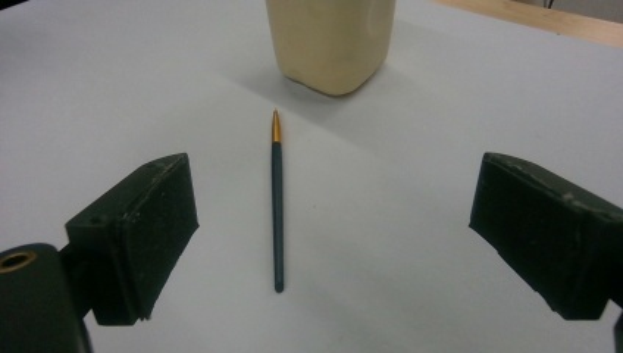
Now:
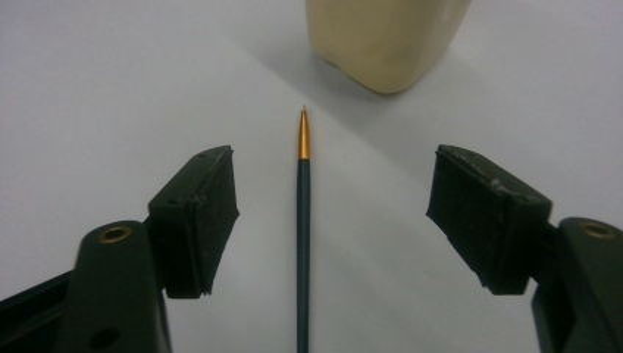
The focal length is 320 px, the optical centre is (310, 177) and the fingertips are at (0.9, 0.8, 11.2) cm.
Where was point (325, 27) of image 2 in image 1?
[287, 49]
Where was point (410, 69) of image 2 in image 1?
[353, 72]
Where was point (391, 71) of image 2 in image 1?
[339, 74]
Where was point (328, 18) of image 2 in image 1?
[287, 42]
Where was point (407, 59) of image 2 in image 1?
[349, 63]
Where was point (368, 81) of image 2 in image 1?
[323, 86]
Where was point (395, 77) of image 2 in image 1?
[343, 78]
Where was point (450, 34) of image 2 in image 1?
[382, 50]
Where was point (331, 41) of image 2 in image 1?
[292, 60]
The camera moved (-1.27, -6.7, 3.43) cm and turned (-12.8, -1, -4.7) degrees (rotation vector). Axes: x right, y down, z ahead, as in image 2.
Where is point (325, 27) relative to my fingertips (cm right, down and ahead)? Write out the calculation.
In image 1: (287, 49)
Lens distortion: small
Corrected for the turn = (287, 49) rotated by (12.8, 1, 4.7) degrees = (305, -45)
Shift in y = -45 − 27 = -72 px
Pixels from centre = -45 − 177 = -222 px
Depth = (focal length × move down − pixels from centre × move ahead) / shift = (320 × (-6.7) − (-222) × 3.43) / (-72) = (-2144 − (-761.46)) / (-72) = -1382.54 / (-72) = 19.2 cm
Right of the camera = (x − centre x) × depth / focal length = (325 − 310) × 19.2 / 320 = 0.9 cm
Down from the camera = (y − centre y) × depth / focal length = (27 − 177) × 19.2 / 320 = -9.0 cm
From the fingertips = (right, down, depth) − fingertips = (0.9, -9.0, 19.2) − (0.9, 0.8, 11.2) = (0.0, -9.8, 8.0) cm
If I closed now, would that point be between the fingertips? no
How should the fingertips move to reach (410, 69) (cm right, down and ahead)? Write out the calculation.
In image 1: (353, 72)
Lens distortion: small
Corrected for the turn = (353, 72) rotated by (12.8, 1, 4.7) degrees = (376, -11)
Shift in y = -11 − 69 = -80 px
Pixels from centre = -11 − 177 = -188 px
Depth = (focal length × move down − pixels from centre × move ahead) / shift = (320 × (-6.7) − (-188) × 3.43) / (-80) = (-2144 − (-644.84)) / (-80) = -1499.16 / (-80) = 18.7 cm
Right of the camera = (x − centre x) × depth / focal length = (410 − 310) × 18.7 / 320 = 5.8 cm
Down from the camera = (y − centre y) × depth / focal length = (69 − 177) × 18.7 / 320 = -6.3 cm
From the fingertips = (right, down, depth) − fingertips = (5.8, -6.3, 18.7) − (0.9, 0.8, 11.2) = (4.9, -7.1, 7.5) cm
If I closed now, would that point be between the fingertips? no
